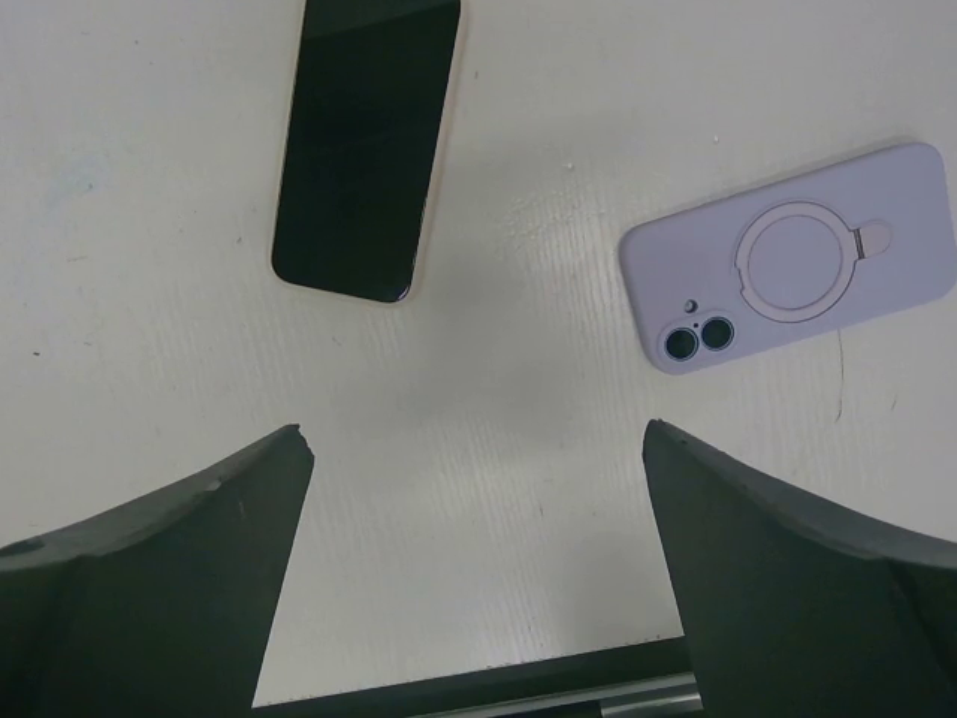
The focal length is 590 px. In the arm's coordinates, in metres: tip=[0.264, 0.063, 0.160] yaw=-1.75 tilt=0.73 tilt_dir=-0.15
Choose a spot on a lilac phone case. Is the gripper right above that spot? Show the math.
Lilac phone case: at (842, 246)
Where the gripper would land: (486, 356)
Offset right in the picture ≈ 0.168 m
Offset up in the picture ≈ 0.055 m
Picture right, in the arm's axes = (cos(yaw), sin(yaw)) = (cos(-1.75), sin(-1.75)) = (-0.178, -0.984)
Picture up, in the arm's axes = (-sin(yaw), cos(yaw)) = (0.984, -0.178)
Move = offset right × picture right + offset up × picture up = 0.168 × (-0.178, -0.984) + 0.055 × (0.984, -0.178) = (0.024, -0.175) m
New position = tip + move = (0.264, 0.063) + (0.024, -0.175) = (0.288, -0.112) m
Distance to move = √(0.024² + (-0.175)²) = 0.177 m
Lined up (within 0.02 m)? 0.177 ≥ 0.02, so no
